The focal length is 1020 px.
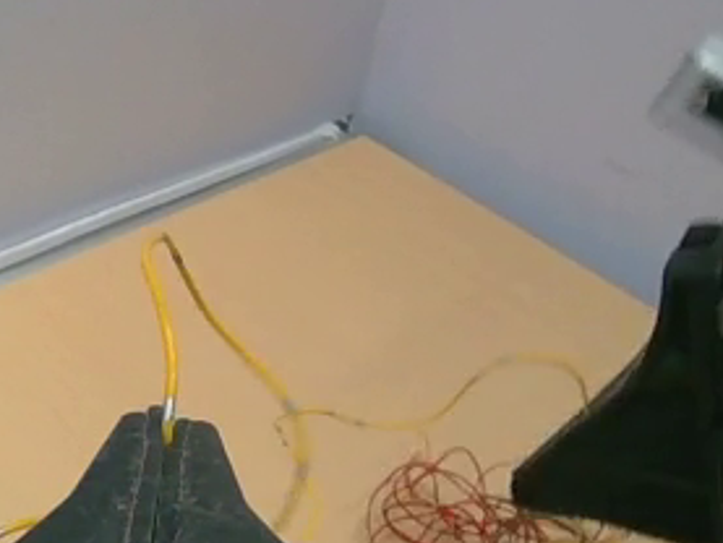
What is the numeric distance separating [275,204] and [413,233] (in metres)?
0.12

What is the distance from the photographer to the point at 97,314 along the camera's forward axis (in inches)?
26.54

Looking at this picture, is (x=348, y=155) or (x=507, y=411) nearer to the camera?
(x=507, y=411)

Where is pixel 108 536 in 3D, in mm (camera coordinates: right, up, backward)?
(-24, -25, -93)

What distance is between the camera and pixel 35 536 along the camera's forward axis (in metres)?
0.09

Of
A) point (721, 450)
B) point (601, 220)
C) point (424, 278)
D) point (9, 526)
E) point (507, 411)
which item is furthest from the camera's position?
point (601, 220)

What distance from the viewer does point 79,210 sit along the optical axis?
0.75 metres

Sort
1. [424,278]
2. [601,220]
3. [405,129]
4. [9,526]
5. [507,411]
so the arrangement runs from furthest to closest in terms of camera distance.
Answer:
[405,129] > [601,220] > [424,278] > [507,411] > [9,526]

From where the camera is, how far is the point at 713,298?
31.7 centimetres

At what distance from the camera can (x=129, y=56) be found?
708mm

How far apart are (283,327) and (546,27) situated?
33.9 centimetres

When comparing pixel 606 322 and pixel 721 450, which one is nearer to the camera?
pixel 721 450

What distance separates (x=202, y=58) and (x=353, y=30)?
18.6cm

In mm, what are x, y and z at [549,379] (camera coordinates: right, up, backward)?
(130, -77, -744)

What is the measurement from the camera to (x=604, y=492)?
361 millimetres

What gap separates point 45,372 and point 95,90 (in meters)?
0.20

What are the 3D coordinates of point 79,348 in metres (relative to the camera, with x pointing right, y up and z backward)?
(-0.183, -0.050, -0.643)

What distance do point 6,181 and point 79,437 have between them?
199mm

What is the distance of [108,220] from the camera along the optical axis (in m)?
0.76

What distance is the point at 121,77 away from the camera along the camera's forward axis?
71.2 centimetres

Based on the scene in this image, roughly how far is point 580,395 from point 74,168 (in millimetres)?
394

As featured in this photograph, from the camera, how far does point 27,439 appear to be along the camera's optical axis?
57.1 cm
